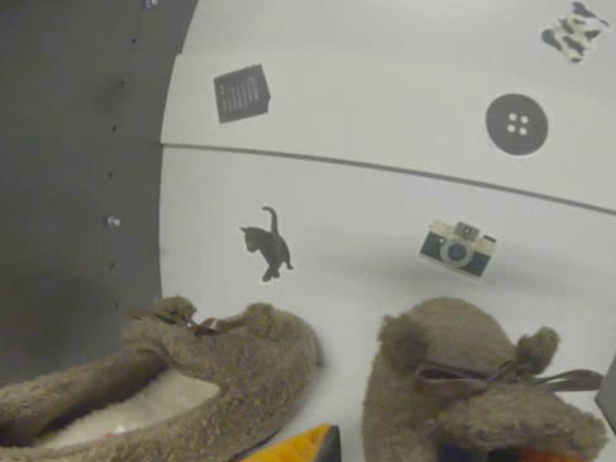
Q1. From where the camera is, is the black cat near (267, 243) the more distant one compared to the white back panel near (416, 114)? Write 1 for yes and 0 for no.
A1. 1

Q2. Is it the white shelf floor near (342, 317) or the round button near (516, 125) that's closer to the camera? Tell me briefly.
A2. Closer: the round button

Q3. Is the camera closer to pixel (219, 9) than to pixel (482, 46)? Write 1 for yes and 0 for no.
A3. 0

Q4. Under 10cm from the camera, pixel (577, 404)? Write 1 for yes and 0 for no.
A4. 0

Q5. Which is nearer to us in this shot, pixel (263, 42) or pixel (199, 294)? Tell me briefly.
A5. It's pixel (263, 42).

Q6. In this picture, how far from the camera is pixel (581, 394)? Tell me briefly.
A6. About 23.5cm from the camera.

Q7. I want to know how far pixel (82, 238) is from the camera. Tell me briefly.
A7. 22.2cm.

